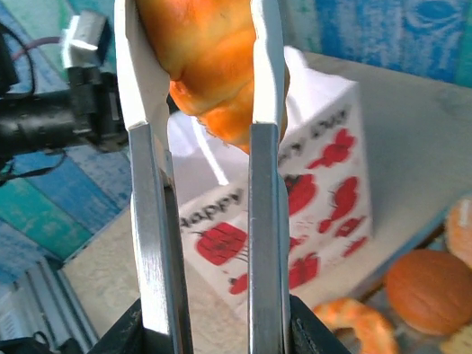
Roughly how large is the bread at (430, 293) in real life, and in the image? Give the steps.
True size ≈ 9.2 cm
Edges: (404, 320), (462, 262)
Size in the image = √((462 − 404)² + (320 − 262)²) = 82 px
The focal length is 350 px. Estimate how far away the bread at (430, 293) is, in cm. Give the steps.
Depth = focal length × true size / size in the image = 350 × 9.2 / 82 = 39.3 cm
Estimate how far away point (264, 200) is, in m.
0.09
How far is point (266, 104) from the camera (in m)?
0.10
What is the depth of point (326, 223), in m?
0.41
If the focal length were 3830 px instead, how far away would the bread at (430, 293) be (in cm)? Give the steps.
Depth = focal length × true size / size in the image = 3830 × 9.2 / 82 = 429.7 cm
